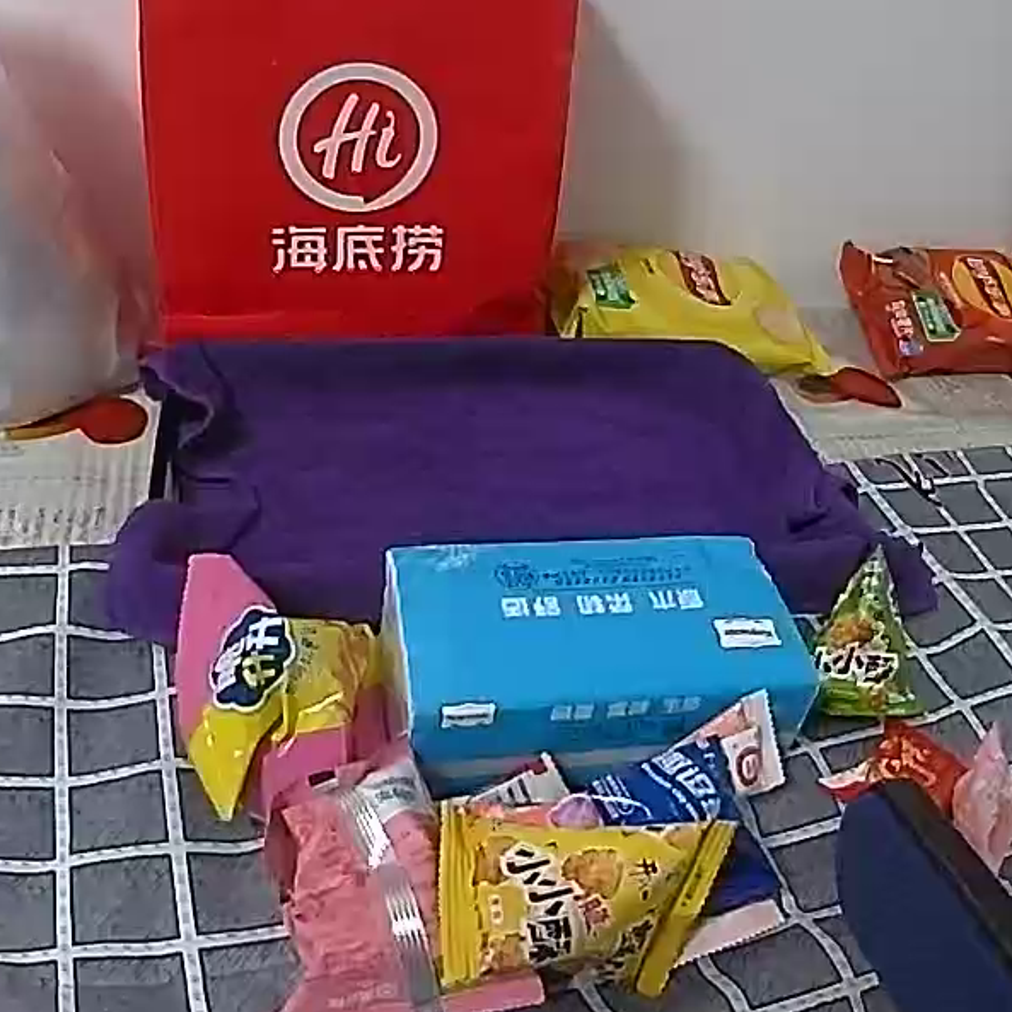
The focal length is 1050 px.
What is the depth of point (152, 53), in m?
0.492
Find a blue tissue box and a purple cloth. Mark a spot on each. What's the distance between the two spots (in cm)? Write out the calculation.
Blue tissue box: pixel (577, 652), depth ≈ 36.7 cm
Purple cloth: pixel (313, 459), depth ≈ 55.0 cm
Difference across the image ≈ 13.1 cm
Depth difference = 55.0 − 36.7 = 18.3 cm
Straight-line distance = √(difference across the image² + depth difference²) = √(13.1² + 18.3²) = 22.5 cm
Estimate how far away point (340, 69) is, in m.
0.511
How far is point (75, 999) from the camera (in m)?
0.297
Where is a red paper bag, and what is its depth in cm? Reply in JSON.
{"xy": [359, 82], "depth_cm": 51.6}
